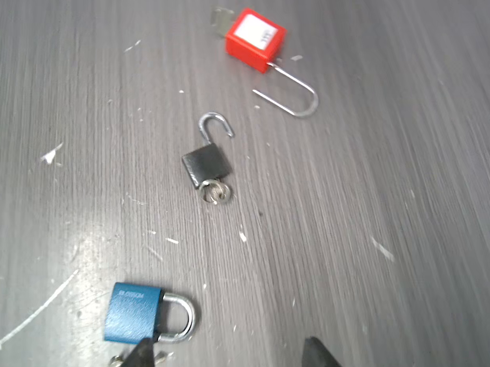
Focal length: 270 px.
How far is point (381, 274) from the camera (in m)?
0.216
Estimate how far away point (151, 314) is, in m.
0.188
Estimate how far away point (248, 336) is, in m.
0.201
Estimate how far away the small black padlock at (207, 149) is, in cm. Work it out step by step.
Real size: about 7.9 cm
Edge pixels: (205, 200), (209, 112)
Size in pixels = sqrt((209 - 205)^2 + (200 - 112)^2) = 88 px
Distance from the camera = focal length * real size / size in pixels = 270 * 7.9 / 88 = 24.2 cm
